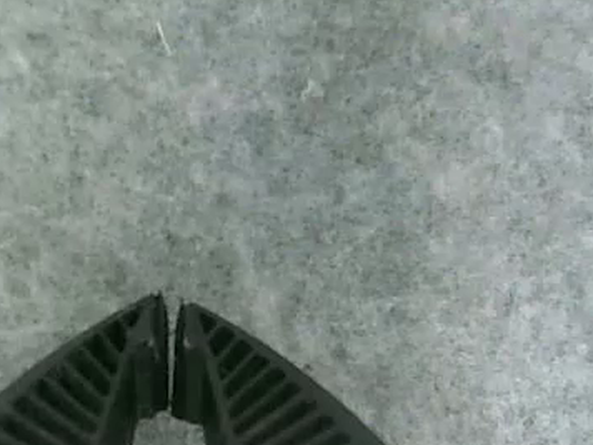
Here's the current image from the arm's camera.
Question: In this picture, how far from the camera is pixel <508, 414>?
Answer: That's 0.148 m.

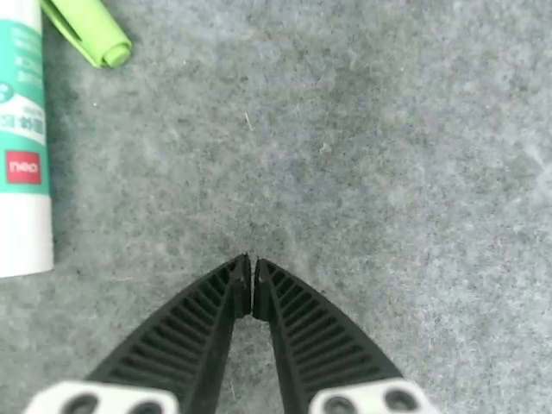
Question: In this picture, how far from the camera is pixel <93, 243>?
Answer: That's 0.120 m.

